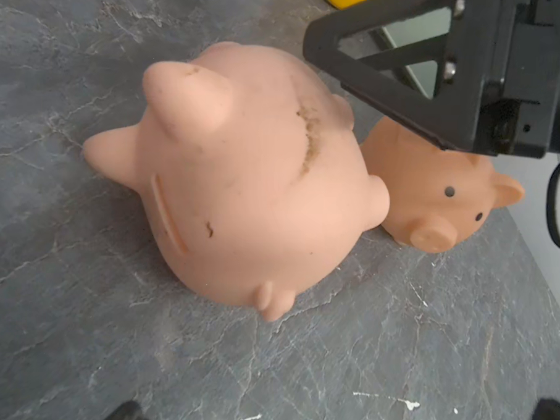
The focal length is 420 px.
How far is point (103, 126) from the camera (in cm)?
21.4
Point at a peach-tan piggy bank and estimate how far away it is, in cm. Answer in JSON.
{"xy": [241, 157], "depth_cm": 15.1}
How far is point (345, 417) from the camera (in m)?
0.24
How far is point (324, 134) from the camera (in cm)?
17.2
